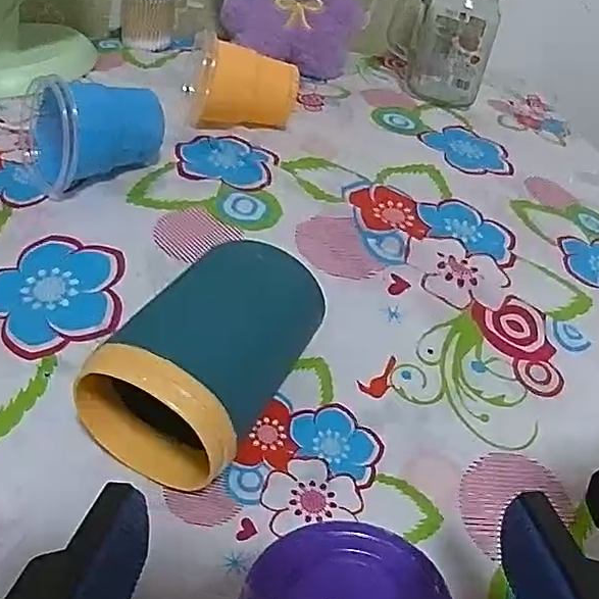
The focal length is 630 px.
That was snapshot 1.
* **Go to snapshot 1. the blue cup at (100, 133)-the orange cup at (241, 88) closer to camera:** The blue cup.
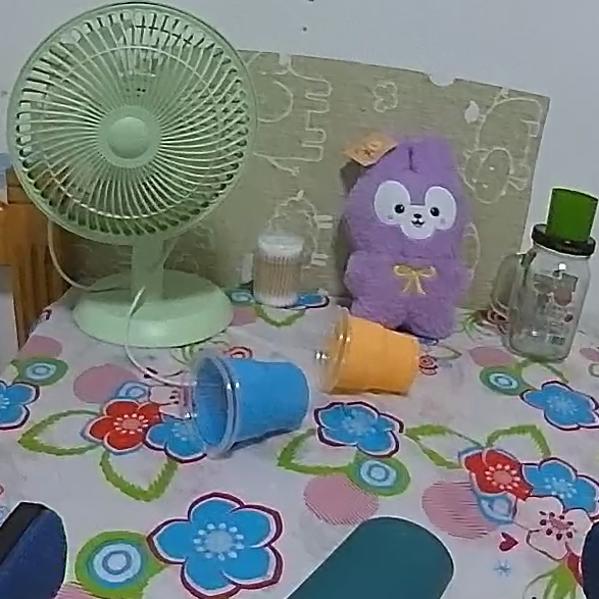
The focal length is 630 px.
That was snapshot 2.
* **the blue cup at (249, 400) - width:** 9.2 cm.
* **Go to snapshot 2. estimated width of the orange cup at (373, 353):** 8.6 cm.
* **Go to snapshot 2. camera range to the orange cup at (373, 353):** 54.2 cm.
